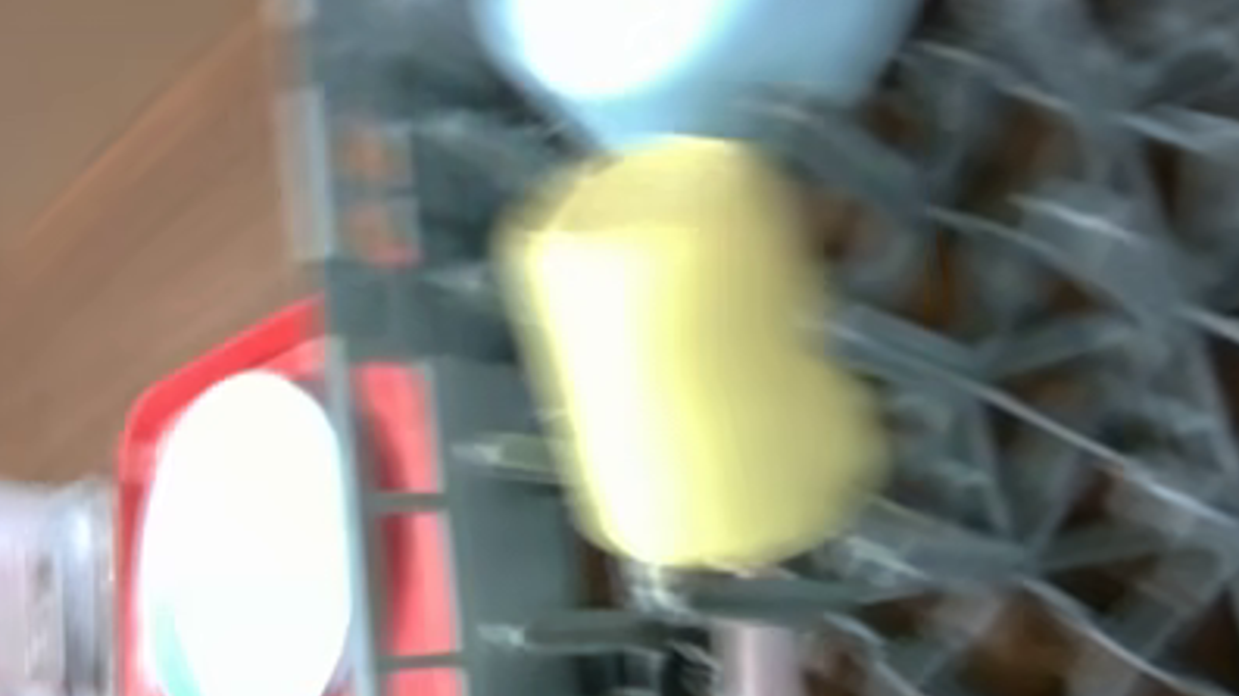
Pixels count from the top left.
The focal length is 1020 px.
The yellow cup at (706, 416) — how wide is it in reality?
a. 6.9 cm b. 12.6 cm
a.
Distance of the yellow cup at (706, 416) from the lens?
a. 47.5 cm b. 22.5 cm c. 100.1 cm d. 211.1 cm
b.
